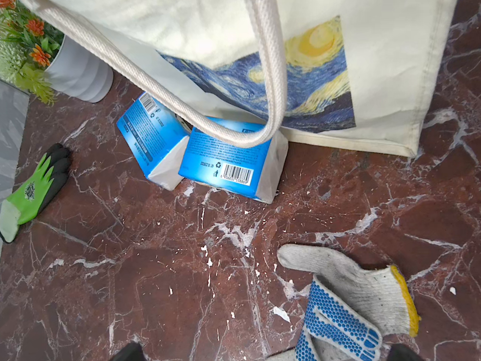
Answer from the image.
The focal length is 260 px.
Q: How far ahead, along the approach direction, is the blue barcode-printed tissue pack from the gripper fingers?
A: About 0.264 metres.
Q: which way to nudge the arm for the blue barcode-printed tissue pack, left or right
A: Left.
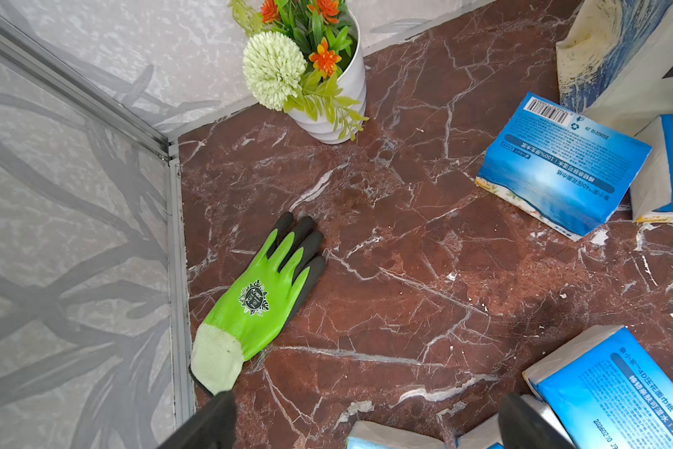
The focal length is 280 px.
Q: How far ahead, along the approach direction, is the green glove from the gripper fingers?
A: About 0.243 metres.
Q: which way to nudge the arm for the green glove, left or right
A: Left.
